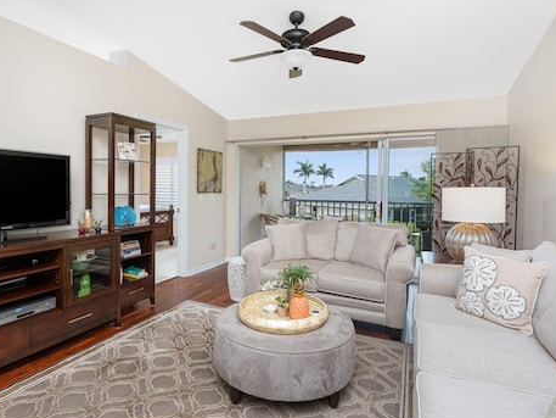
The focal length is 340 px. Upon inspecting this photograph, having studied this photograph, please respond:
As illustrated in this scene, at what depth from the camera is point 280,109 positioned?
495 centimetres

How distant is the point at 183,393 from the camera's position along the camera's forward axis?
2098 mm

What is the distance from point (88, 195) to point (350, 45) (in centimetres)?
294

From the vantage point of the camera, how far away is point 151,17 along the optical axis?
3.00 m

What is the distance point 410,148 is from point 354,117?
0.84m

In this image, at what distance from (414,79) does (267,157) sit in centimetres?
268

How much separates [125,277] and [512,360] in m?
3.09

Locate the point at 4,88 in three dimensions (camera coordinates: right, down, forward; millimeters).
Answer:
(-2177, -957, 2553)

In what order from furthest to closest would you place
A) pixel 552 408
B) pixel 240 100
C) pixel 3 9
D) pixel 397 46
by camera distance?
pixel 240 100 → pixel 397 46 → pixel 3 9 → pixel 552 408

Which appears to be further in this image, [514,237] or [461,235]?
[514,237]

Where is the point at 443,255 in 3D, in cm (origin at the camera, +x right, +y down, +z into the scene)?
(161, 45, 344)

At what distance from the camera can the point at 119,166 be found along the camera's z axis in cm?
350

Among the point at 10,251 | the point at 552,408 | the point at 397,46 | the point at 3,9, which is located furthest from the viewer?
the point at 397,46

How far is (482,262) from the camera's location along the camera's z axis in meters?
2.18

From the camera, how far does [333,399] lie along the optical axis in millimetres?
1993

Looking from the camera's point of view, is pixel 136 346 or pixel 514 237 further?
pixel 514 237

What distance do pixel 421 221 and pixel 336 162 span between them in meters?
1.44

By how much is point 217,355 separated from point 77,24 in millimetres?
3170

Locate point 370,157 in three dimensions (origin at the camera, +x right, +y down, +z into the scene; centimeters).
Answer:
(128, -72, 483)

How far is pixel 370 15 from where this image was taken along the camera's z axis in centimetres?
286

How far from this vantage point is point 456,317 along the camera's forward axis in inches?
83.7

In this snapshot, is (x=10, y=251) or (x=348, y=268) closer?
(x=10, y=251)

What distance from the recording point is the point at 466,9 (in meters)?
2.75
